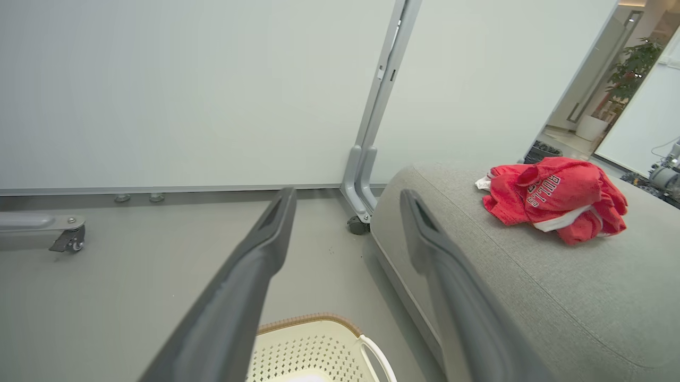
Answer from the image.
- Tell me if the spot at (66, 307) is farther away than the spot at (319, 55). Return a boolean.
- False
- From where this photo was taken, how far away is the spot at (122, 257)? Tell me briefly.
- Estimated at 59.5 cm.
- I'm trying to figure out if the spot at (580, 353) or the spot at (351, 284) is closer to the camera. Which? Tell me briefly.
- The spot at (580, 353) is the nearer one.
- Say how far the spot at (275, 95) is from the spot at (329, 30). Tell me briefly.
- Just about 21.5 cm.
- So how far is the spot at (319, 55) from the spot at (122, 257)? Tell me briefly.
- Around 69.3 cm.
